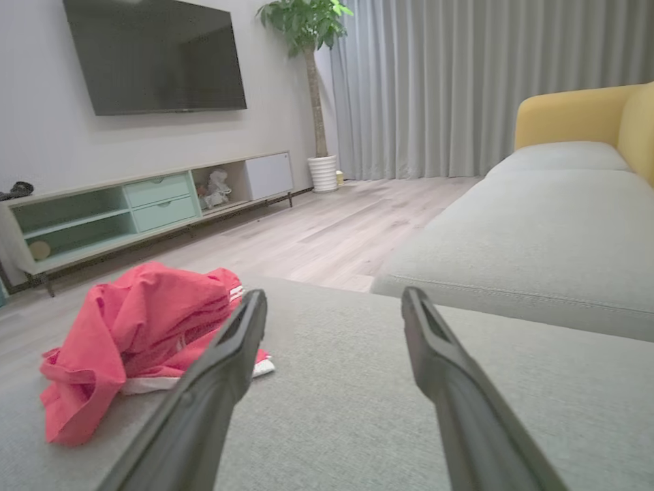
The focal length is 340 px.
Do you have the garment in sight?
Yes
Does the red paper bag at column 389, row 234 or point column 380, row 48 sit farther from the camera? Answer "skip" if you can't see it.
skip
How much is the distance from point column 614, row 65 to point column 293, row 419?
12.3 feet
